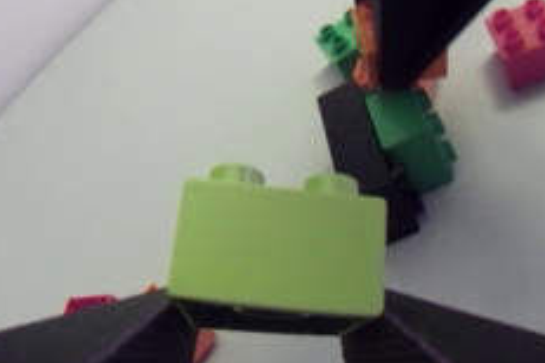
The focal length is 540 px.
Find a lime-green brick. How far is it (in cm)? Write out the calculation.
Pixel: (279, 248)
Opposite edges: (177, 231), (384, 251)
Span in pixels = √((384 - 177)² + (251 - 231)²) = 208 px
Actual span ≈ 3.3 cm
Distance from the camera = focal length · actual span / span in pixels = 540 · 3.3 / 208 = 8.6 cm
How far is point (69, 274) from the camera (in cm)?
29.6
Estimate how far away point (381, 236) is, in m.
0.083
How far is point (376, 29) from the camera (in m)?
0.176
